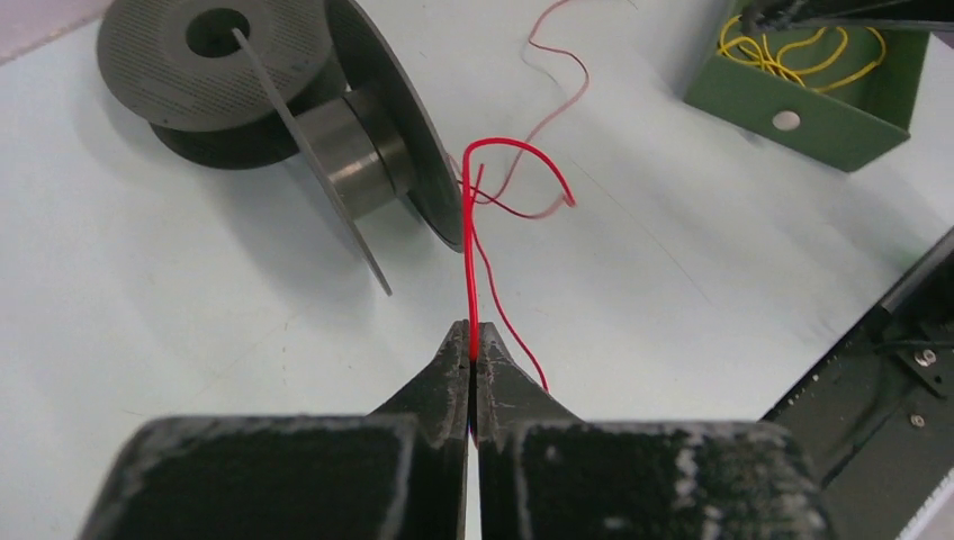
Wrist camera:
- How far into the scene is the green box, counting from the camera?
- Around 43.4 centimeters
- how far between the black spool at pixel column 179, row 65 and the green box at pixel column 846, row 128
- Around 58.9 centimeters
